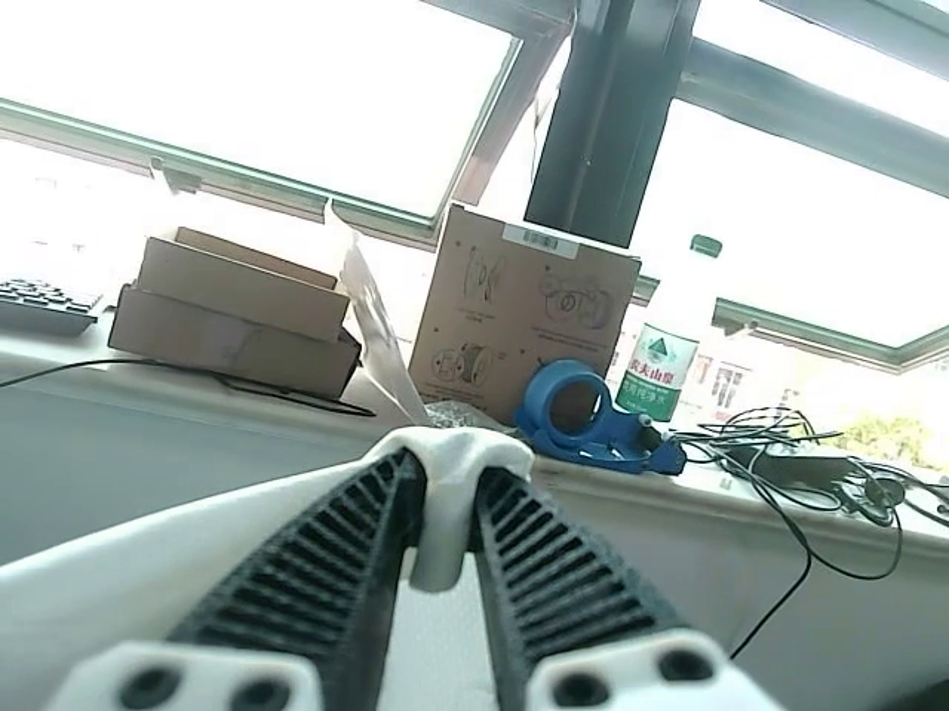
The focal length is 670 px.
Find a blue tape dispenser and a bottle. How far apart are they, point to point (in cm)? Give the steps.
Blue tape dispenser: at (593, 422), depth: about 61.0 cm
Bottle: at (660, 372), depth: about 64.2 cm
Offset across the image: about 8.3 cm
Depth offset = 64.2 - 61.0 = 3.2 cm
Total distance = sqrt(offset across the image^2 + depth offset^2) = sqrt(8.3^2 + 3.2^2) = 8.9 cm
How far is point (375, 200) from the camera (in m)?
1.049
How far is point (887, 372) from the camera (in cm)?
128.6
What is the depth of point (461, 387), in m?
0.629
